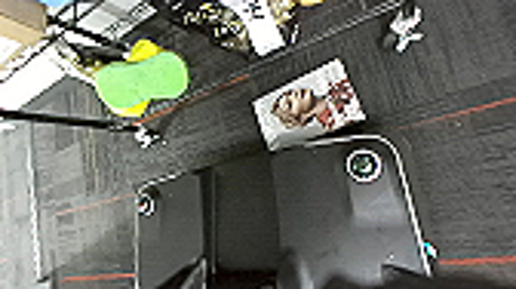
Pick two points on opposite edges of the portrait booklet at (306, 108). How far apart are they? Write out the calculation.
Real size ≈ 26.9 cm
Edges: (263, 128), (353, 87)
Size in the image = √((353 − 263)² + (128 − 87)²) = 99 px
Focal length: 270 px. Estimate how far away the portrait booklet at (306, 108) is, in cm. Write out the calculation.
Distance from the camera = focal length × real size / size in the image = 270 × 26.9 / 99 = 73.4 cm
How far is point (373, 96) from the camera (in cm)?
70.9
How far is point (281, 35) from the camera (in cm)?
58.9
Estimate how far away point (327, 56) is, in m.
0.767
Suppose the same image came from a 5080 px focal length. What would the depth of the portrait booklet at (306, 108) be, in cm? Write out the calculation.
Distance from the camera = focal length × real size / size in the image = 5080 × 26.9 / 99 = 1380.3 cm
